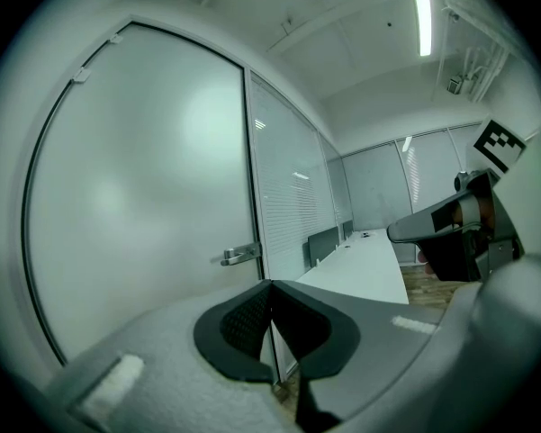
> Is pixel x=355, y=222 farther from the camera than the handle @ x=240, y=253? Return JSON.
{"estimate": true}
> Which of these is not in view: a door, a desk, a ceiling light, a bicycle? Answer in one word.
Bicycle
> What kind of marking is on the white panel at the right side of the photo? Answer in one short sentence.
It has a black and white square marker pattern.
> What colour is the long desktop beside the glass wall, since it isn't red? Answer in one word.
White
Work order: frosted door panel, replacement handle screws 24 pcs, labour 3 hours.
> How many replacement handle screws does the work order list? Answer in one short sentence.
The work order lists 24 pcs of replacement handle screws.
> How far from the handle @ x=240, y=253 is pixel x=306, y=211 in cm? Return JSON.
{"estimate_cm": 63.7}
